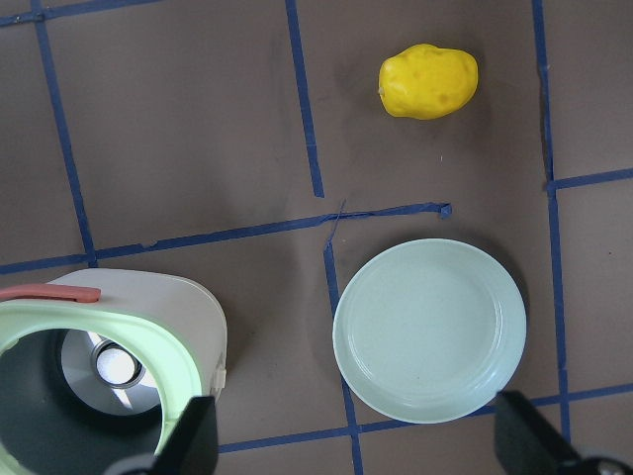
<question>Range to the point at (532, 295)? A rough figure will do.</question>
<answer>49 centimeters</answer>
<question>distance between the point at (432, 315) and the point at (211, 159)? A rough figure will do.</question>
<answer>28 centimeters</answer>
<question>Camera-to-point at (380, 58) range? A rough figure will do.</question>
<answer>45 centimeters</answer>
